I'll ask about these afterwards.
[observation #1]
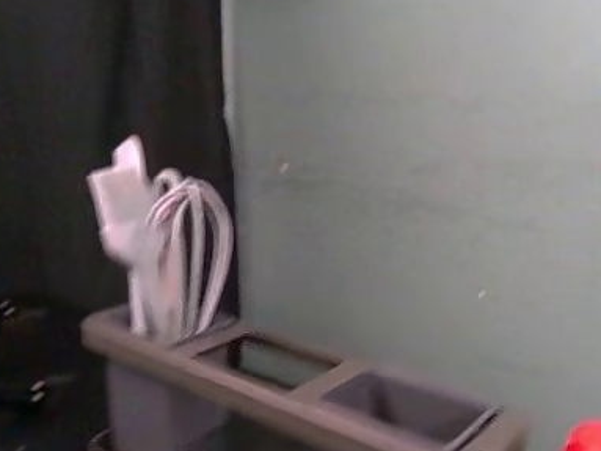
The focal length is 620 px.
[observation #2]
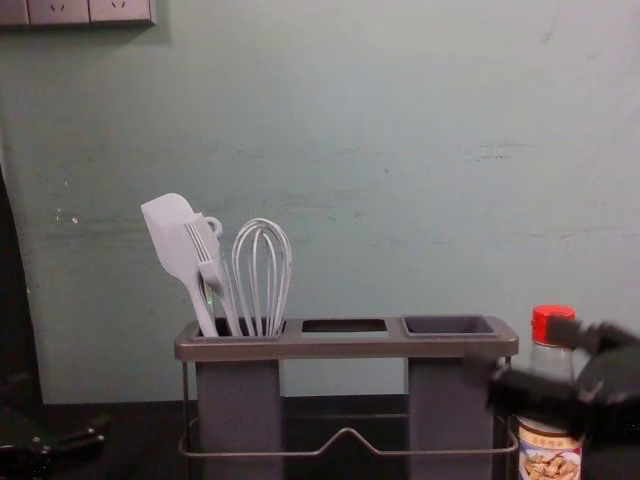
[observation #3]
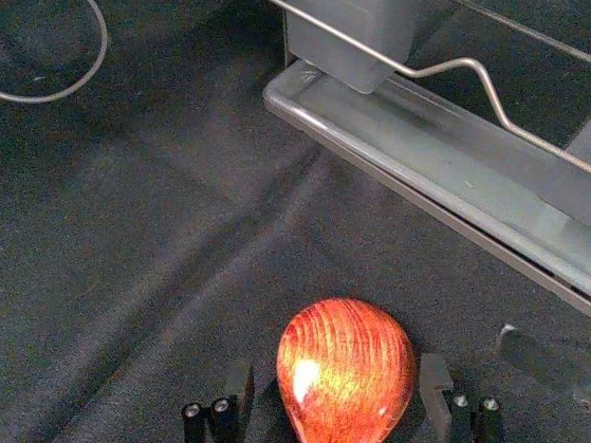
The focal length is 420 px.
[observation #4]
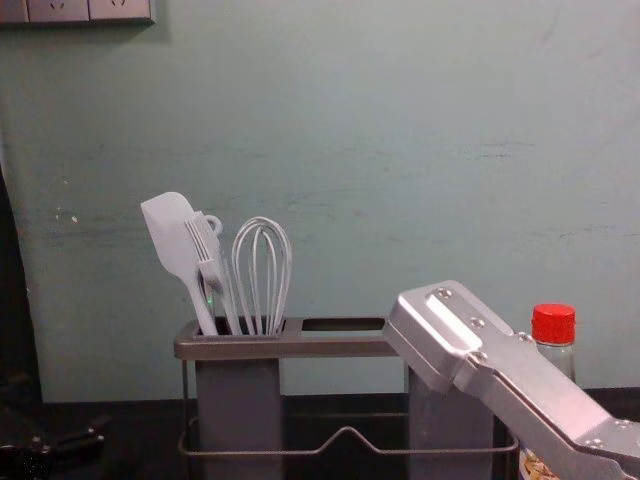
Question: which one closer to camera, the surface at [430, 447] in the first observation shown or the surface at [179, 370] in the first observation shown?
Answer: the surface at [430, 447] in the first observation shown

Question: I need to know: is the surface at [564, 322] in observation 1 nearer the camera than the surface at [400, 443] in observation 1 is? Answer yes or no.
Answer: no

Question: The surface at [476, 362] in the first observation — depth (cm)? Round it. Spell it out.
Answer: eighty-two centimetres

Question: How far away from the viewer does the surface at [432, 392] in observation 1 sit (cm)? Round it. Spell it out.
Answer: twenty-seven centimetres

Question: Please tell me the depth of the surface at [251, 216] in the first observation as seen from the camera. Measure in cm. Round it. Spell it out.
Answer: one hundred centimetres

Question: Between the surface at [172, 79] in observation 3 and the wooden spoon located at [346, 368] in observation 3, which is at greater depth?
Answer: the surface at [172, 79] in observation 3

